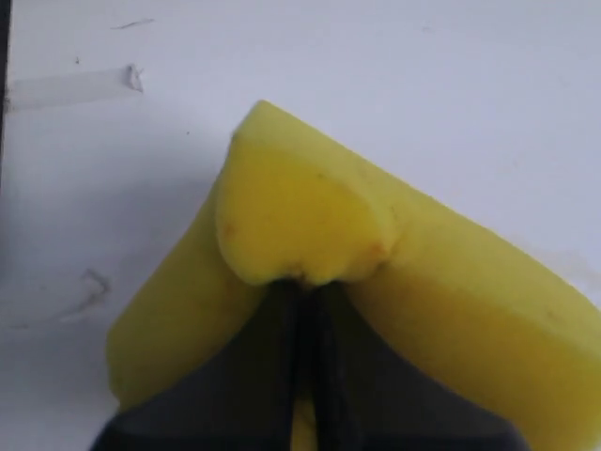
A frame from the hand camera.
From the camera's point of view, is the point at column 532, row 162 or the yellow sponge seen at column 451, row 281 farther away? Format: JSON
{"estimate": "point at column 532, row 162"}
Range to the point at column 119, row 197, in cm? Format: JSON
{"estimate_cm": 19.8}
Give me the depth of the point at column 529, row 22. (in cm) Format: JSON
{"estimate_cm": 27.7}
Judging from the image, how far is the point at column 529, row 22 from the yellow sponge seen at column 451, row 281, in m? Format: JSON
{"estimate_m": 0.220}
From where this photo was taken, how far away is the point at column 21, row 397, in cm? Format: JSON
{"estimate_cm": 16.0}
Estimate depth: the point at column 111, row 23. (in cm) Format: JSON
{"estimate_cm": 24.1}
